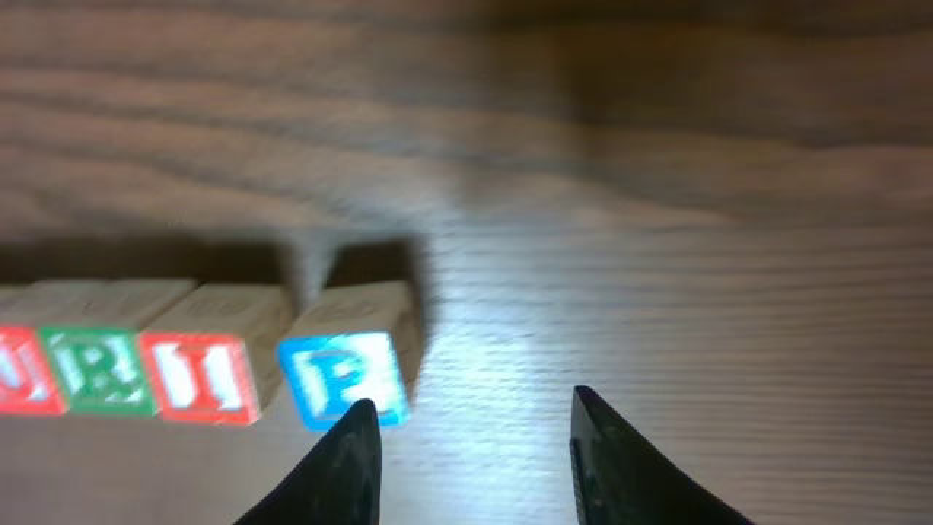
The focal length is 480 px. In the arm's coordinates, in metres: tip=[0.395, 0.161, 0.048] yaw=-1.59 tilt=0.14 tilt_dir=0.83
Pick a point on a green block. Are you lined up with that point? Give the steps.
Green block: at (92, 355)
Where the gripper would land: (481, 312)
Gap right in the image ≈ -0.107 m
Gap up in the image ≈ -0.005 m
Image right, in the arm's axes = (cos(yaw), sin(yaw)) = (cos(-1.59), sin(-1.59)) = (-0.019, -1.000)
Image up, in the arm's axes = (-sin(yaw), cos(yaw)) = (1.000, -0.019)
Move = gap right × image right + gap up × image up = -0.107 × (-0.019, -1.000) + (-0.005) × (1.000, -0.019) = (-0.003, 0.107) m
Target = tip + move = (0.395, 0.161) + (-0.003, 0.107) = (0.392, 0.268) m
Distance to move = √((-0.003)² + 0.107²) = 0.107 m
Lined up (within 0.02 m)? 0.107 ≥ 0.02, so no
